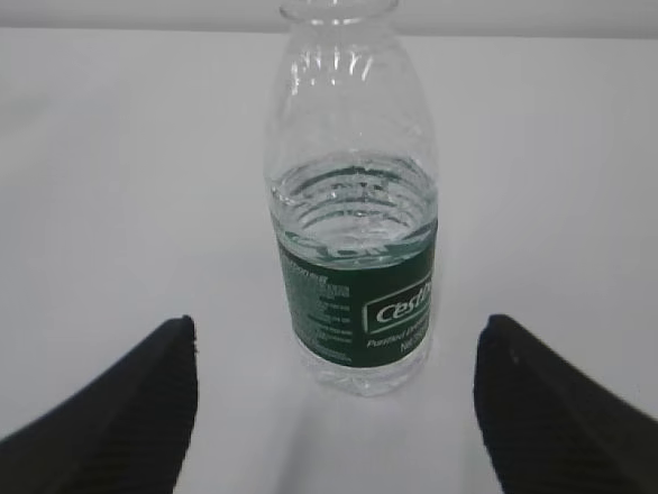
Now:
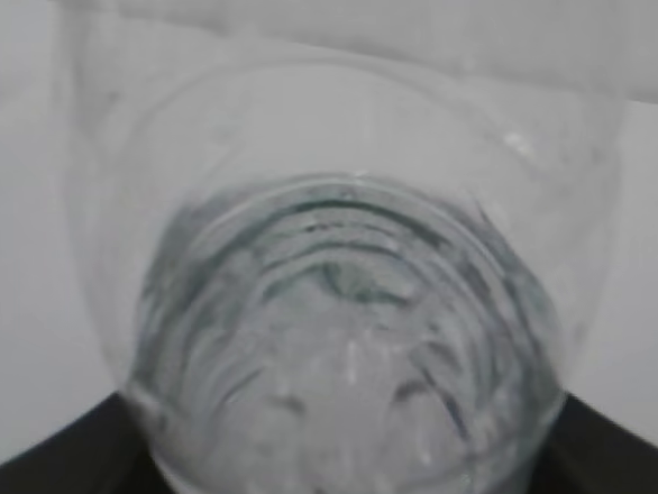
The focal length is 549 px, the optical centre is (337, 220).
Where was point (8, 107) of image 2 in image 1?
[53, 109]
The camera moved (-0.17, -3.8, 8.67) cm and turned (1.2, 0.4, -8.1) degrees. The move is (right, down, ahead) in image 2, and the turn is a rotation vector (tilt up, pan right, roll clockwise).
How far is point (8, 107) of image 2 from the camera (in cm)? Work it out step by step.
In image 1: (53, 109)
Lens distortion: small
Corrected for the turn = (53, 109) rotated by (-1.2, -0.4, 8.1) degrees = (67, 81)
Disparity in x = 67 - 8 = 59 px
Pixels from centre = 67 - 337 = -270 px
Depth = (focal length × move right - pixels from centre × move ahead) / disparity = (549 × (-0.17) - (-270) × 8.67) / 59 = (-93.33 - (-2340.9)) / 59 = 2247.57 / 59 = 38.1 cm
